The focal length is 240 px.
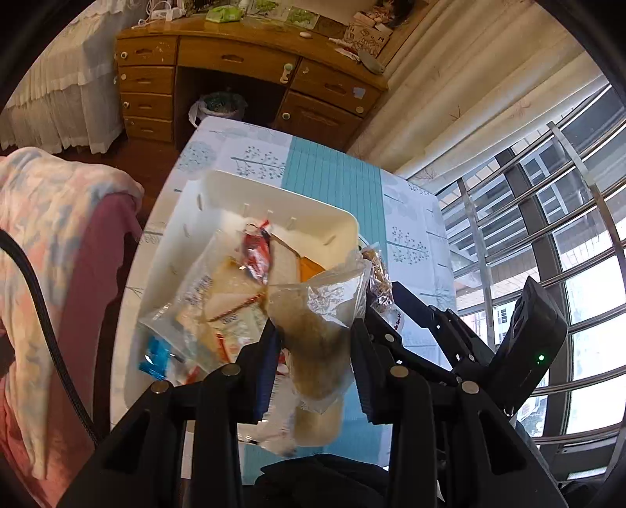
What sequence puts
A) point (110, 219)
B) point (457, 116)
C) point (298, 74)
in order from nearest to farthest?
point (457, 116), point (110, 219), point (298, 74)

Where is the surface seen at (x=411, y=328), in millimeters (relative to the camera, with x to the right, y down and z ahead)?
(194, 121, 426)

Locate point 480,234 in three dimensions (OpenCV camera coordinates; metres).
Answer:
(0.470, -0.087, 0.548)

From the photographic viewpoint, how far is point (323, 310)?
0.109m

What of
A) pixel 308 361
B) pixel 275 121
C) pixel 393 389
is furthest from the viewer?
pixel 275 121

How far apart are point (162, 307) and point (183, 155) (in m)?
0.307

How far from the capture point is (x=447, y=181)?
54.3 centimetres

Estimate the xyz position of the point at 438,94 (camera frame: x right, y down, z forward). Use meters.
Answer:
(0.277, -0.374, 0.375)

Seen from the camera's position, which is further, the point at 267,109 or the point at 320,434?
the point at 267,109

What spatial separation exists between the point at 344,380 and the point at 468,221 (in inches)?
27.86

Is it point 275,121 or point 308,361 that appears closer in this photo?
point 308,361

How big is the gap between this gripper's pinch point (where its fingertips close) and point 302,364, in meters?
0.023

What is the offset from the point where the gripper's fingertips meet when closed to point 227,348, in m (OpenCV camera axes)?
(-0.088, 0.053, 0.102)

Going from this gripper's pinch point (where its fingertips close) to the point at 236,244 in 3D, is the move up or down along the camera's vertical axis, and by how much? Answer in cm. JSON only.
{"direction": "up", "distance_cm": 6.0}

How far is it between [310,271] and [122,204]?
0.521 meters

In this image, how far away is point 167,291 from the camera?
0.271 meters

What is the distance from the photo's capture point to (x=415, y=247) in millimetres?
504

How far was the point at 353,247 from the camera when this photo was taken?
1.089 feet

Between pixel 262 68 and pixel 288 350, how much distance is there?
0.954 meters

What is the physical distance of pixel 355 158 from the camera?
531mm

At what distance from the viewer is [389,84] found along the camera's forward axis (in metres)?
0.700

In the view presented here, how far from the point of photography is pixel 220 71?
0.651 m

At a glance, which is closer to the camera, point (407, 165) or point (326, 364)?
point (326, 364)

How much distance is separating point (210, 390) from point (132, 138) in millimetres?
1459

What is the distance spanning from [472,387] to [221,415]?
8.2 cm

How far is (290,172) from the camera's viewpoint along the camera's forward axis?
1.455ft

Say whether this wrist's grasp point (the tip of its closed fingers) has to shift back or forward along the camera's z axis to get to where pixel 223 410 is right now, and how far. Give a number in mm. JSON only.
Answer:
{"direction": "back", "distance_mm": 73}
